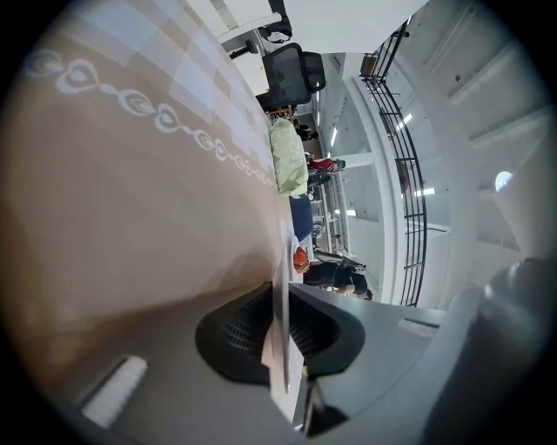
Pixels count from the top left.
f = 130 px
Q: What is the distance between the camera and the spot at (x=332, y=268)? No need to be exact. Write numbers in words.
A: one hundred sixty-one centimetres
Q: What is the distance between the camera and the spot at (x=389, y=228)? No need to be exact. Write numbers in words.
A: two hundred twenty-seven centimetres
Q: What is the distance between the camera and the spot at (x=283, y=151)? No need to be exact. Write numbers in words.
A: twenty-five centimetres
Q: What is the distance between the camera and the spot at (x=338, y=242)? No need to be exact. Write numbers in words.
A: two hundred ninety-three centimetres
